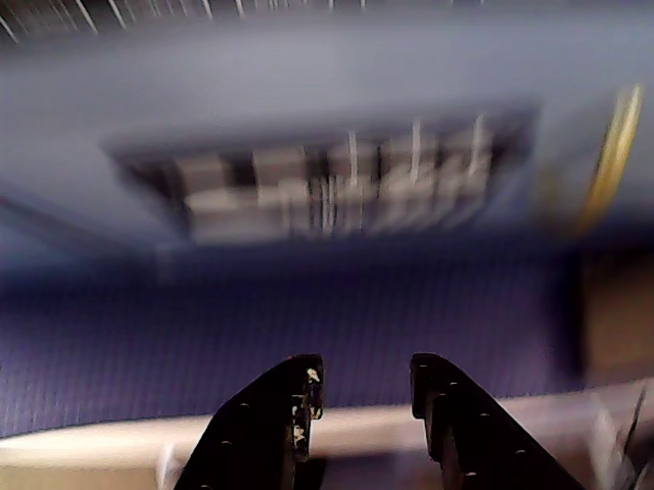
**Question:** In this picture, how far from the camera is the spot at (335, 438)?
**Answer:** 465 millimeters.

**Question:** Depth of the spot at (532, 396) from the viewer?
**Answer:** 468 millimeters.

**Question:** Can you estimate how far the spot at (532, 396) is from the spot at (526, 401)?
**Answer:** 6 millimeters.

